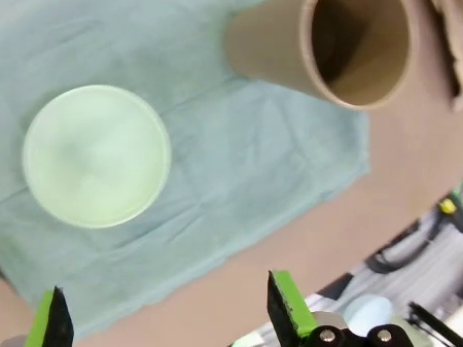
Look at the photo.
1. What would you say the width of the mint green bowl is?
122 millimetres, roughly.
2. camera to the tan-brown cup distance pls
303 millimetres.
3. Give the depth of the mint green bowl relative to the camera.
Around 330 millimetres.
